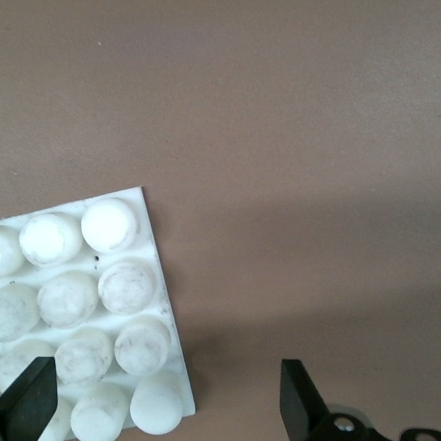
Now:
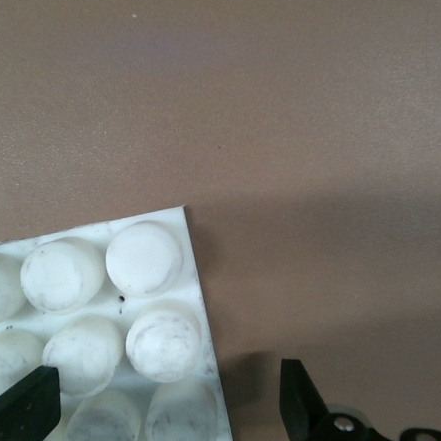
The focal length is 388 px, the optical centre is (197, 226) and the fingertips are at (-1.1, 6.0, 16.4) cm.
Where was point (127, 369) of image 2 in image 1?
[101, 309]
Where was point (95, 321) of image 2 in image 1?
[76, 274]
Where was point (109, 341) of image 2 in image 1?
[85, 286]
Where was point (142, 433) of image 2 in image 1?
[113, 357]
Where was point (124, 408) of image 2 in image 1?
[99, 337]
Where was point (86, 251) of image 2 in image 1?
[67, 221]
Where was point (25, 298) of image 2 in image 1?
[23, 257]
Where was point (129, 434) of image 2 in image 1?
[102, 355]
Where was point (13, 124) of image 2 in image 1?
[11, 128]
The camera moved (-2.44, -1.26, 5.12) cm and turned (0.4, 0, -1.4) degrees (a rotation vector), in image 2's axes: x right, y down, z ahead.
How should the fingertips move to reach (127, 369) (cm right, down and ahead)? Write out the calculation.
Match in image 1: (101, 309)
Lens distortion: small
Corrected for the turn = (101, 309) rotated by (-0.4, 0, 1.4) degrees = (99, 309)
Disparity in y = 309 − 369 = -60 px
Pixels from centre = 309 − 226 = 83 px
Depth = (focal length × move down − pixels from centre × move ahead) ÷ disparity = (388 × (-1.26) − 83 × 5.12) ÷ (-60) = (-488.88 − 424.96) ÷ (-60) = -913.84 ÷ (-60) = 15.2 cm
Right of the camera = (x − centre x) × depth ÷ focal length = (127 − 197) × 15.2 ÷ 388 = -2.7 cm
Down from the camera = (y − centre y) × depth ÷ focal length = (369 − 226) × 15.2 ÷ 388 = 5.6 cm
Offset = (right, down, depth) − fingertips = (-2.7, 5.6, 15.2) − (-1.1, 6.0, 16.4) = (-1.6, -0.4, -1.2) cm
Between the fingers? yes
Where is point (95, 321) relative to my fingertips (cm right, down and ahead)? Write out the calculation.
Match in image 1: (76, 274)
Lens distortion: small
Corrected for the turn = (76, 274) rotated by (-0.4, 0, 1.4) degrees = (75, 274)
Disparity in y = 274 − 321 = -47 px
Pixels from centre = 274 − 226 = 48 px
Depth = (focal length × move down − pixels from centre × move ahead) ÷ disparity = (388 × (-1.26) − 48 × 5.12) ÷ (-47) = (-488.88 − 245.76) ÷ (-47) = -734.64 ÷ (-47) = 15.6 cm
Right of the camera = (x − centre x) × depth ÷ focal length = (95 − 197) × 15.6 ÷ 388 = -4.1 cm
Down from the camera = (y − centre y) × depth ÷ focal length = (321 − 226) × 15.6 ÷ 388 = 3.8 cm
Offset = (right, down, depth) − fingertips = (-4.1, 3.8, 15.6) − (-1.1, 6.0, 16.4) = (-3.0, -2.2, -0.8) cm
Between the fingers? no
